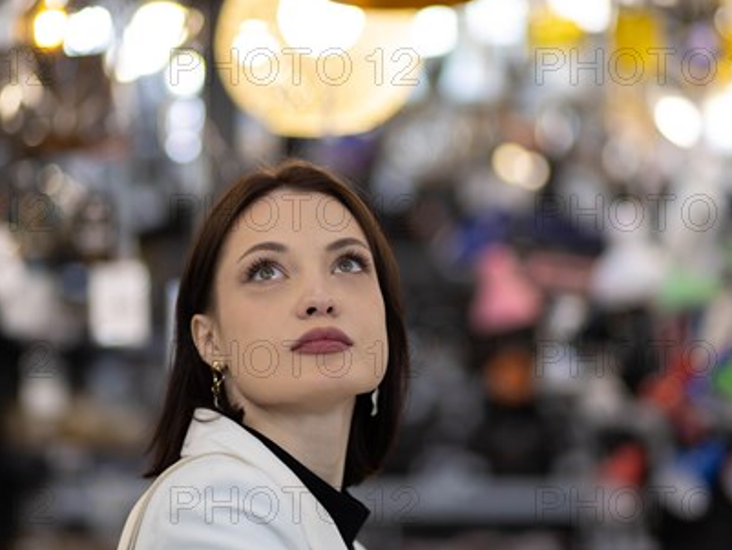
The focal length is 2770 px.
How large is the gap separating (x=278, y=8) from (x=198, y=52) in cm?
123

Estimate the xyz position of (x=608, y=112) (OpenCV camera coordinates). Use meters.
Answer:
(0.91, -0.61, 10.38)

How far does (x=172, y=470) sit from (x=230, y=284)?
331 millimetres

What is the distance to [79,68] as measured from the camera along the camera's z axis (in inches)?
259

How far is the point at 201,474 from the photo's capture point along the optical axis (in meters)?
3.17

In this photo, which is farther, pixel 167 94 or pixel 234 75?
pixel 167 94

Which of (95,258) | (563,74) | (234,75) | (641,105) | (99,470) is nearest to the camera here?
(234,75)

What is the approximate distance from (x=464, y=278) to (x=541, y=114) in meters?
1.11

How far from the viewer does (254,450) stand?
3.27 meters

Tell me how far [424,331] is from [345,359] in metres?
9.72

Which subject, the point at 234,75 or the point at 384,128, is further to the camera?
the point at 384,128

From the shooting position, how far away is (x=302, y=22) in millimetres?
6163

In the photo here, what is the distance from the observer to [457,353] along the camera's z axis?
12991 millimetres

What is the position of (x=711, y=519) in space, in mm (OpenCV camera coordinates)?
(995, 705, 8000)

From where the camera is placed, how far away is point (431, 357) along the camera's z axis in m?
13.1

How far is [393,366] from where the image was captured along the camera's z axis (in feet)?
12.5

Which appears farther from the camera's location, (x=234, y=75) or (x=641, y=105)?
(x=641, y=105)

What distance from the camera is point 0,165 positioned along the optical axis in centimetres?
724

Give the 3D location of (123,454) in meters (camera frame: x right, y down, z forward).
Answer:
(-1.17, 0.86, 13.33)

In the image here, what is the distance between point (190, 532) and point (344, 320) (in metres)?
0.48

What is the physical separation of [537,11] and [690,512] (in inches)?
61.5

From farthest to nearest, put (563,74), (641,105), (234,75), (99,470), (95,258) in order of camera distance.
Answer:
(99,470)
(563,74)
(641,105)
(95,258)
(234,75)

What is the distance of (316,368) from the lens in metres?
3.32
